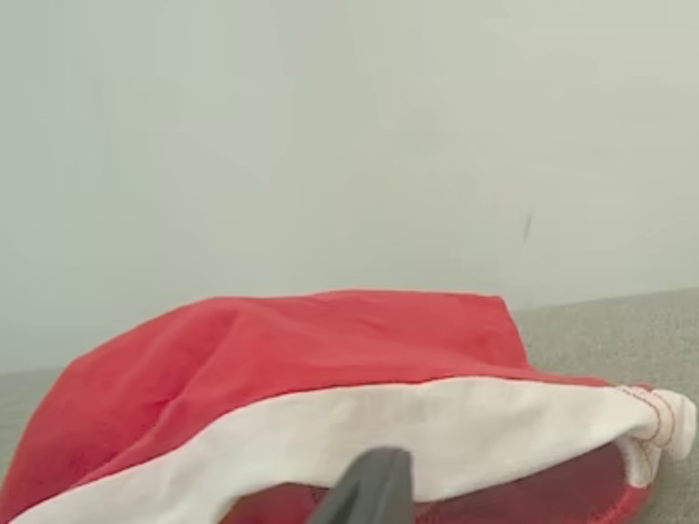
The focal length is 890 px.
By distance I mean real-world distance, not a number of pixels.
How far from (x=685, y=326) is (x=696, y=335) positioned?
0.013 metres

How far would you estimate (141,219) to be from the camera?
734mm

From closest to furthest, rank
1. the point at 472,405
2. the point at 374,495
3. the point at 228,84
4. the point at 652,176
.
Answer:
the point at 374,495
the point at 472,405
the point at 652,176
the point at 228,84

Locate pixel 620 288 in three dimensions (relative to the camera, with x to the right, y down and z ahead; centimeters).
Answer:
(19.0, 1.3, 62.1)

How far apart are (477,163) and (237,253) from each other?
0.197m

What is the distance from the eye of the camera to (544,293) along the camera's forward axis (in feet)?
2.108

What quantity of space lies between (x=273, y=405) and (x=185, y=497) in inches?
1.20

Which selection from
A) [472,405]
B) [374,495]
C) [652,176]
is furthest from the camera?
[652,176]

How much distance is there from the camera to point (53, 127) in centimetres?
73.2

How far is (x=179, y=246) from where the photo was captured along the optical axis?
0.730m

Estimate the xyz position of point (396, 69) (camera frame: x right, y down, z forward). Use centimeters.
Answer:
(3.5, -12.5, 63.0)

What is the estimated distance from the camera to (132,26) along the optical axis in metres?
0.685

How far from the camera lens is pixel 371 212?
0.669 meters

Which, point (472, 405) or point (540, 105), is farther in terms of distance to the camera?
point (540, 105)

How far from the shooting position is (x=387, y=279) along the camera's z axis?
2.236ft

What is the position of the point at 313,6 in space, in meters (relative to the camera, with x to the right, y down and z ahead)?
(-0.017, -0.160, 0.636)

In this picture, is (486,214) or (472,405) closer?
(472,405)

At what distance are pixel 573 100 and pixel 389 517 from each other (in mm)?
530

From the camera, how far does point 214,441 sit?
226 millimetres

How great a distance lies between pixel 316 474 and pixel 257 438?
1.7cm

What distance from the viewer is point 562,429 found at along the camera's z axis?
22.9 centimetres

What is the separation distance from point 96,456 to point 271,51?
440 mm
